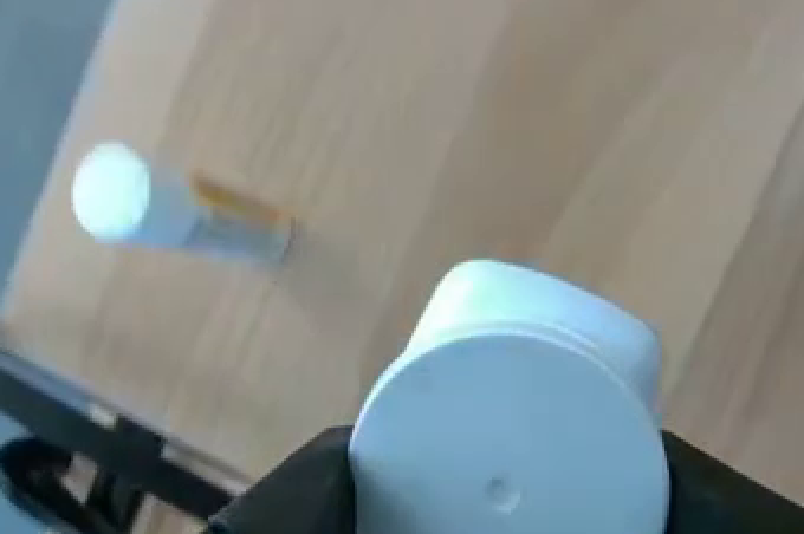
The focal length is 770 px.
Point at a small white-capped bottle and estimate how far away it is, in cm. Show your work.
Pixel: (143, 206)
Edges: (167, 247), (195, 176)
Size in the image = √((195 - 167)² + (247 - 176)²) = 76 px
Actual size ≈ 1.6 cm
Distance = focal length · actual size / size in the image = 770 · 1.6 / 76 = 16.2 cm
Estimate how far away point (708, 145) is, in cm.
19.5
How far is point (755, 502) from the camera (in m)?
0.082
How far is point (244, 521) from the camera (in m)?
0.075
